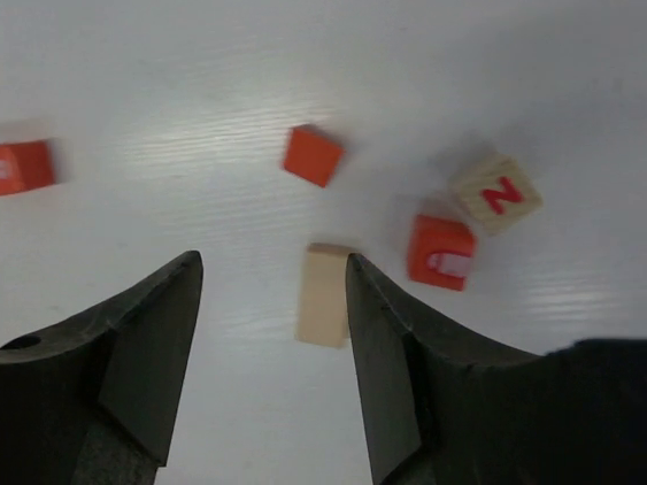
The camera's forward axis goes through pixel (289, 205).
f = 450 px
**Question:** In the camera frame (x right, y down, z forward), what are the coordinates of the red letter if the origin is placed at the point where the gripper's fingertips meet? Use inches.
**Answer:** (4.5, -1.0, 2.8)

